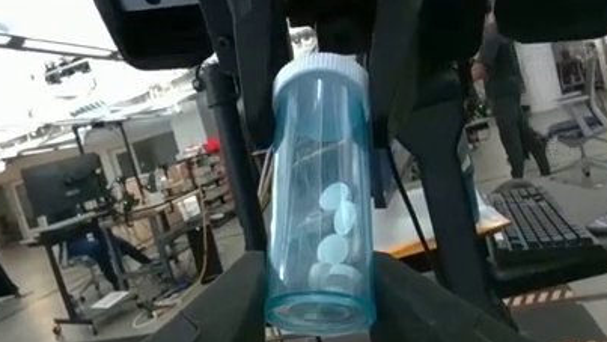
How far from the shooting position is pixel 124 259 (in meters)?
4.43

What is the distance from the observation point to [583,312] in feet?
7.93

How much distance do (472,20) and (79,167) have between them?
4297 millimetres

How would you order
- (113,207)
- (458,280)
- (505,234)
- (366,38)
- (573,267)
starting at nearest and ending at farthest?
1. (366,38)
2. (458,280)
3. (573,267)
4. (505,234)
5. (113,207)

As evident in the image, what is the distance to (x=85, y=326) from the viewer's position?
3964 mm

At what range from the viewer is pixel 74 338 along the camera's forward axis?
3.75m

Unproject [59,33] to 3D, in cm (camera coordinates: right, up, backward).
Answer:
(-215.0, 120.5, -418.1)

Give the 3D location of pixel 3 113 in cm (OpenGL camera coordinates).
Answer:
(-305.2, 58.3, -476.6)

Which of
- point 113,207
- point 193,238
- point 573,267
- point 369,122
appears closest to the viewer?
point 369,122

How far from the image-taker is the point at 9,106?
15.667ft

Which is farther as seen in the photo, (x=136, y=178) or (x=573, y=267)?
(x=136, y=178)

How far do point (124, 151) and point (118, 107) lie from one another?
46.2 centimetres

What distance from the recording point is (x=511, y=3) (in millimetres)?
183

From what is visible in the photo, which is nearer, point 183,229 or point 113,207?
point 113,207

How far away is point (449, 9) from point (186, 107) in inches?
202.63

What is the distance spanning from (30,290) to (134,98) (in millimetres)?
2372

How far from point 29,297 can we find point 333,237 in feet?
19.45

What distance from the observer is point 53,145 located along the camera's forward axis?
4892mm

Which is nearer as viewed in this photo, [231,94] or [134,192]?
[231,94]

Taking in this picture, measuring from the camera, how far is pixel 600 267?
81.9 centimetres

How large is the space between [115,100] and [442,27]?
17.269ft

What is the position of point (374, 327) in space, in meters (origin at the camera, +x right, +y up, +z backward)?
(0.013, -0.030, -0.093)

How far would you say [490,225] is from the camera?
0.83 metres
